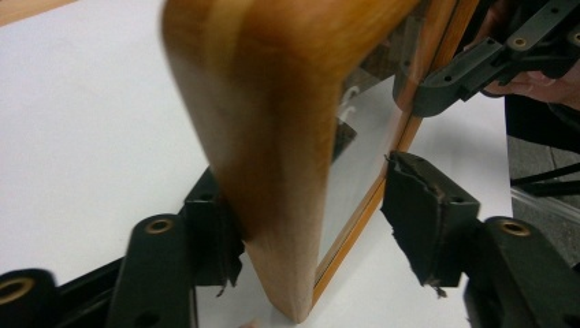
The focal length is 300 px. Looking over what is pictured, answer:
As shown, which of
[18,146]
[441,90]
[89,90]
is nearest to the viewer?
[441,90]

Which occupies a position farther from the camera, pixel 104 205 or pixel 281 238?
pixel 104 205

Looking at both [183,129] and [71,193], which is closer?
[71,193]

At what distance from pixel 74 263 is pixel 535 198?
4.820 feet

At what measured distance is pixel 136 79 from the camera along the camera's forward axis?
0.274 meters

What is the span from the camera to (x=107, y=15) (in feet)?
1.105

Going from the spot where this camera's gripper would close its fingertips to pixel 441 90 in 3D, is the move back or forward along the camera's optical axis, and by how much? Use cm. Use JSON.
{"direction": "forward", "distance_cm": 2.4}

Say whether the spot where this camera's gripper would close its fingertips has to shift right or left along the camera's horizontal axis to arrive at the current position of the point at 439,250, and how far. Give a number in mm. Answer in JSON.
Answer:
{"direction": "right", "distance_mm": 28}

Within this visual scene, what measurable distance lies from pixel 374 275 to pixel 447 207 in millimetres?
137

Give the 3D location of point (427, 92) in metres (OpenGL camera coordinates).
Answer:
(0.064, 0.033, -0.137)

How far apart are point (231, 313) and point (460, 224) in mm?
136

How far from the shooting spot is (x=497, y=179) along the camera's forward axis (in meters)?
0.268

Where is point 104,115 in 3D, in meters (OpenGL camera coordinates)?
(-0.151, 0.040, -0.240)

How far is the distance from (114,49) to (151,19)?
0.248 feet

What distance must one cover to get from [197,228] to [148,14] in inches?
14.68

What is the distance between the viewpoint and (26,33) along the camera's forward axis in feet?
0.955

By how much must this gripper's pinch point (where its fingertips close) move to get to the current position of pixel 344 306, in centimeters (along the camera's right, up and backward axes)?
(2.2, -8.3, -6.4)

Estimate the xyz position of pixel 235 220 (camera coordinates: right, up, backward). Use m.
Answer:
(-0.015, -0.015, -0.080)

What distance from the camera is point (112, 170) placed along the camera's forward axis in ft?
0.685

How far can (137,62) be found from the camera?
29.1cm

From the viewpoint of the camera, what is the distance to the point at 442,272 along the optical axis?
77mm

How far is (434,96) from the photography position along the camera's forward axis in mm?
139

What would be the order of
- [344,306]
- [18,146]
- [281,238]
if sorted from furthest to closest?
[18,146], [344,306], [281,238]

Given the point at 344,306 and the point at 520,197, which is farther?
the point at 520,197

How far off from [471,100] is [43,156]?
0.418 meters

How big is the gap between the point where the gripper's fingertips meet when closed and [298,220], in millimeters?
53

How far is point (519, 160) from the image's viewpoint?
131.1 cm
